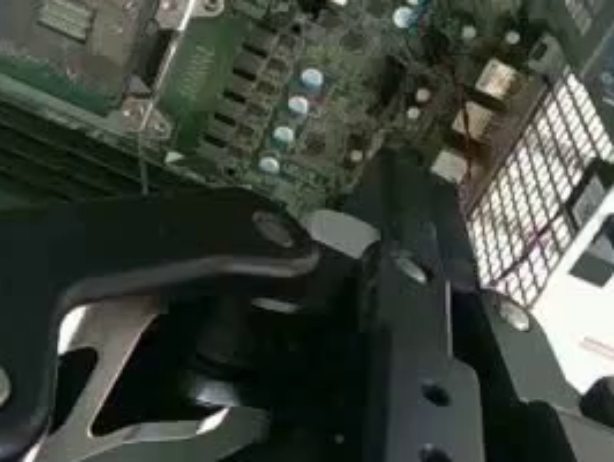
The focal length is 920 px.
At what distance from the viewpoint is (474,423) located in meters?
0.09

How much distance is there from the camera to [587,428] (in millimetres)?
99

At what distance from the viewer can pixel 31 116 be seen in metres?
0.37

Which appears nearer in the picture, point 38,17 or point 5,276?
point 5,276

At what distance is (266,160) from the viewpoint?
365 millimetres

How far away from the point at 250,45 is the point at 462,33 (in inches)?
3.11

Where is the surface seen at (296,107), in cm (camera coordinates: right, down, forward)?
(-0.4, -4.7, 35.2)

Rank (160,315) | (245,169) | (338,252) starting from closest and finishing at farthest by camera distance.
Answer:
(160,315), (338,252), (245,169)

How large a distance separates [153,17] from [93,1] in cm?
2.3

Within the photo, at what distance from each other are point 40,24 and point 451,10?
6.04 inches

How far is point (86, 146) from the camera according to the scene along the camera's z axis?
37.4cm

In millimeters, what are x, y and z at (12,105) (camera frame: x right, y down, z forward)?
(-117, -50, 368)

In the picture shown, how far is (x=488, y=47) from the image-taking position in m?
0.34

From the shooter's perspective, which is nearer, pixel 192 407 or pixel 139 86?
pixel 192 407

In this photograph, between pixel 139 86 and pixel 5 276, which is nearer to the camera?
pixel 5 276

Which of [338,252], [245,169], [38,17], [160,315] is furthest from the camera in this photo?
[245,169]

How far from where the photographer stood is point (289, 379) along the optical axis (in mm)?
111

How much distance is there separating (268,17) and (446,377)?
0.872ft

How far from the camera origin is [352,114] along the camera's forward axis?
361mm

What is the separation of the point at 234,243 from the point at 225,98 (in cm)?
25.6

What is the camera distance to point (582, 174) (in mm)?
226

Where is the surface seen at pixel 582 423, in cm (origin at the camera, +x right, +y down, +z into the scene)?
(3.1, 2.1, 9.9)

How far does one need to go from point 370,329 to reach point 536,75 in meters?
0.24
